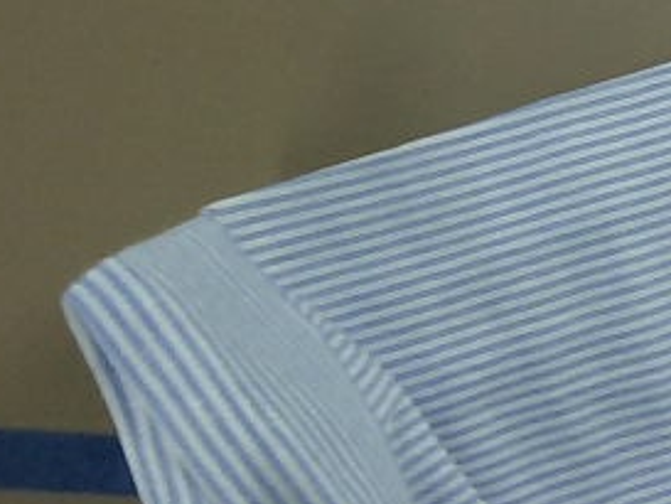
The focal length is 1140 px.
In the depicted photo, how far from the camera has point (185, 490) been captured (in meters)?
0.180

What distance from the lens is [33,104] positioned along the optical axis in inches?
7.78

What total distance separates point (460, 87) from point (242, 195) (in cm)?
4.5

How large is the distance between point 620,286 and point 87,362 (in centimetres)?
9.6

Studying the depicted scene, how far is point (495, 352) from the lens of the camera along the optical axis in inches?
8.06

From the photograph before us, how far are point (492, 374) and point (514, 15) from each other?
0.220 ft

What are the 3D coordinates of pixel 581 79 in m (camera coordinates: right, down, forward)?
(0.047, -0.033, 0.214)

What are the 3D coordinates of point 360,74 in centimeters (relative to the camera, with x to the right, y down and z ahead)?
(0.4, -3.2, 20.7)

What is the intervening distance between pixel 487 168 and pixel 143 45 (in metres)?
0.065

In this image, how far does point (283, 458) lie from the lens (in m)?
0.179

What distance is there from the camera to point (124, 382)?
18.2 cm

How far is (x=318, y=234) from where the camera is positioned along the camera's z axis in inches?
7.97

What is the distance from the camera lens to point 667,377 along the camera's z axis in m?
0.212

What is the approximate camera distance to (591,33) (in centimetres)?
21.4

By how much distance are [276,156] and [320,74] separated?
0.056 ft

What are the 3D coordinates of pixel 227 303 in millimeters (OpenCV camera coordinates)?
(-18, 8, 192)

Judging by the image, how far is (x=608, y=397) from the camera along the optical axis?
0.210 metres

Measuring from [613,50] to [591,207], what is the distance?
32 mm
